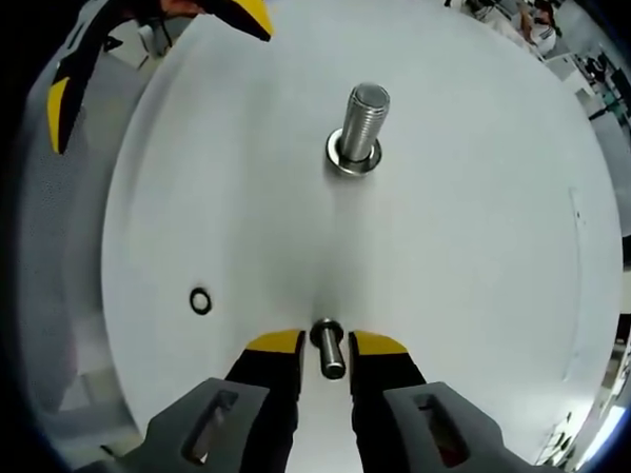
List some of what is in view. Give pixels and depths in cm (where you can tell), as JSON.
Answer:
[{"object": "small upright bolt", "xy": [330, 351]}, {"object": "large upright bolt", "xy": [360, 125], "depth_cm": 9.7}]

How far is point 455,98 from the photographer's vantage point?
16.1 centimetres

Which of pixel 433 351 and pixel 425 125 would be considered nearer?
pixel 433 351

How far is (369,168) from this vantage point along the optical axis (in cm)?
13.0

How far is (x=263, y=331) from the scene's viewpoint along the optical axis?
0.434ft

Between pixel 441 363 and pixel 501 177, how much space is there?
0.17 metres

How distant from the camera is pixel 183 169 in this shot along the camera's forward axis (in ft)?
0.49

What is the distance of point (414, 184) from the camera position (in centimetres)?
14.6

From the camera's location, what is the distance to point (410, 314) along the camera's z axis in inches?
5.26

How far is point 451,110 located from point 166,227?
0.876ft

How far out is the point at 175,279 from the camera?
0.448 feet

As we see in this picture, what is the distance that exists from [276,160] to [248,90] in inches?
3.26

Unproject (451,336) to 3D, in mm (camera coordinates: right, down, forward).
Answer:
(100, 74, 130)

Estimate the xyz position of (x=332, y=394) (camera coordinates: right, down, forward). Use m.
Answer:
(0.011, 0.108, 0.125)

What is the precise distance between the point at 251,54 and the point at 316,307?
246mm

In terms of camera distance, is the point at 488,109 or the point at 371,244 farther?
the point at 488,109

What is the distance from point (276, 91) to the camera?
0.520 ft
